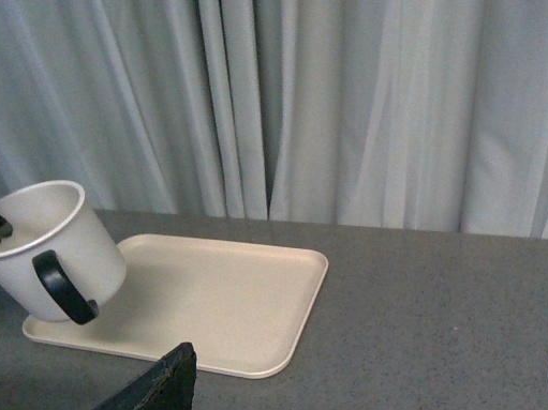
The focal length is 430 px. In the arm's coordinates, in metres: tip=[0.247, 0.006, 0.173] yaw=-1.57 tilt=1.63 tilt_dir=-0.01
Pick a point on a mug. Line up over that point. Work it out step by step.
Mug: pixel (48, 262)
Going straight down, the gripper lands: below the image
Gap right in the image ≈ -0.231 m
Gap up in the image ≈ 0.209 m
Image right, in the arm's axes = (cos(yaw), sin(yaw)) = (cos(-1.57), sin(-1.57)) = (0.001, -1.000)
Image up, in the arm's axes = (-sin(yaw), cos(yaw)) = (1.000, 0.001)
Move = gap right × image right + gap up × image up = -0.231 × (0.001, -1.000) + 0.209 × (1.000, 0.001) = (0.209, 0.231) m
Goal = tip + move = (0.247, 0.006) + (0.209, 0.231) = (0.456, 0.237) m
Distance to move = √(0.209² + 0.231²) = 0.312 m
Lined up to begin with (within 0.02 m)? 0.312 ≥ 0.02, so no
